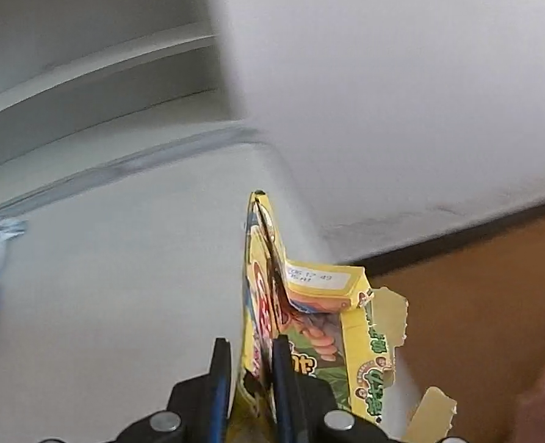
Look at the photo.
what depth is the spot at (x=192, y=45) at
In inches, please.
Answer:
16.5
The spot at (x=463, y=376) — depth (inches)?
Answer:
31.8
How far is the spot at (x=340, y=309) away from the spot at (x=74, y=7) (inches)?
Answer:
22.4
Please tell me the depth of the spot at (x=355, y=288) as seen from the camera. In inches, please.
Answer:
6.3
